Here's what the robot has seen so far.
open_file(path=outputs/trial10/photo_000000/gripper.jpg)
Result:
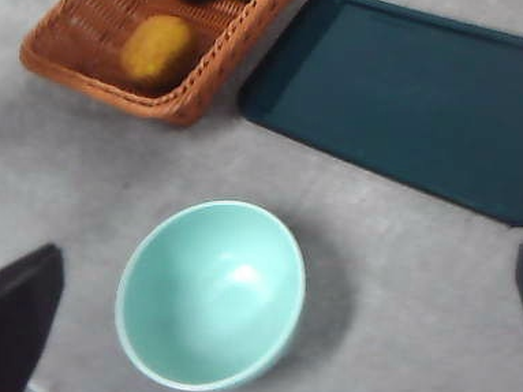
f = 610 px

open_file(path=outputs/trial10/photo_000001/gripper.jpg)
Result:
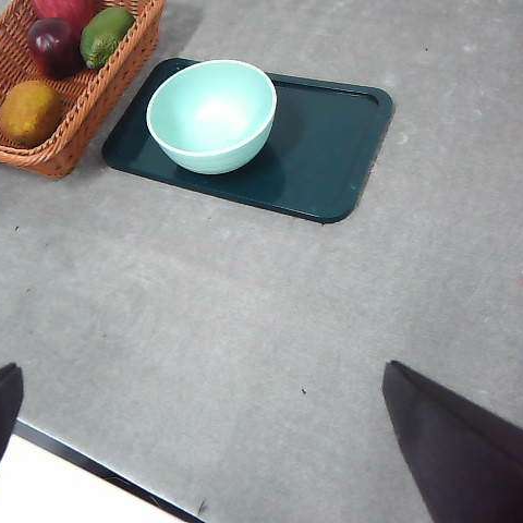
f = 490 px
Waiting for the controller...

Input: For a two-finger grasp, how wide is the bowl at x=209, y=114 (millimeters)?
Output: 119mm.
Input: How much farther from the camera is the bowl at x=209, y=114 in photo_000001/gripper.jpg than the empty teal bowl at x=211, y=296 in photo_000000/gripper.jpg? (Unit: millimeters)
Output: 67mm.
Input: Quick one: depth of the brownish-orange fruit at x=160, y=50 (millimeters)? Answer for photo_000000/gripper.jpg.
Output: 502mm.
